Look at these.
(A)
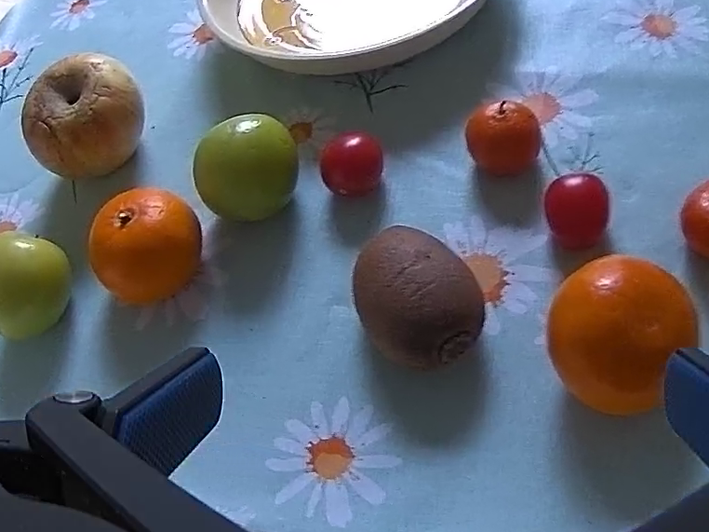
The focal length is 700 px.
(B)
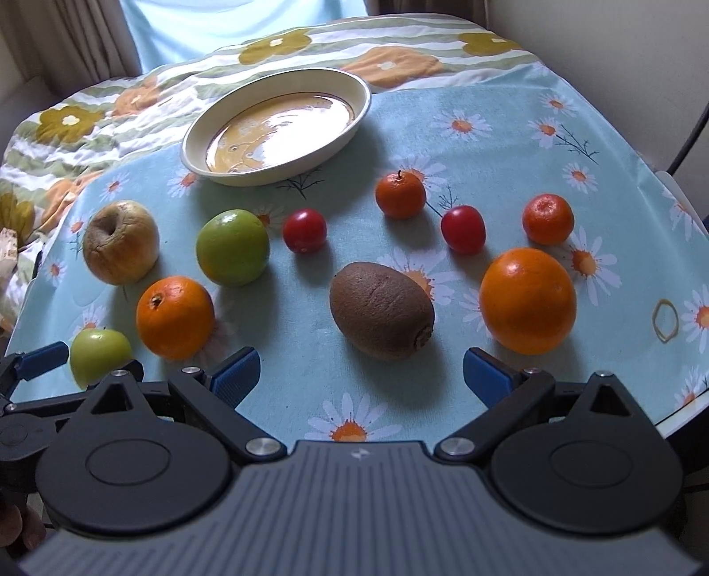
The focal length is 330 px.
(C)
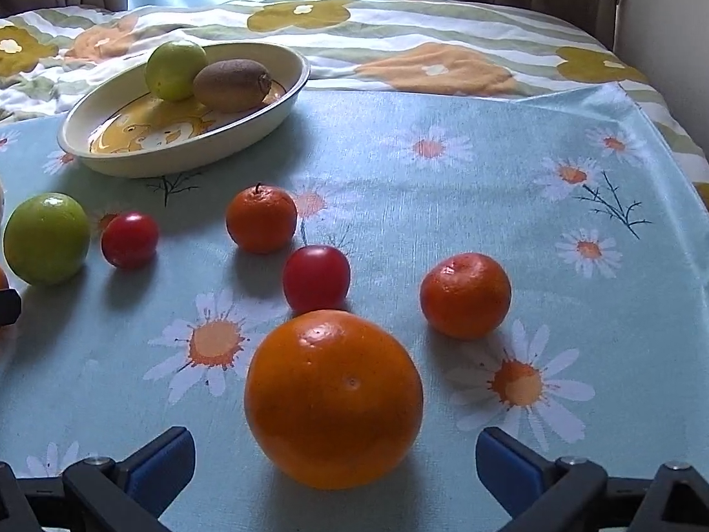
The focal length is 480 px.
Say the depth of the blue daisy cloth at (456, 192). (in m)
0.277 m
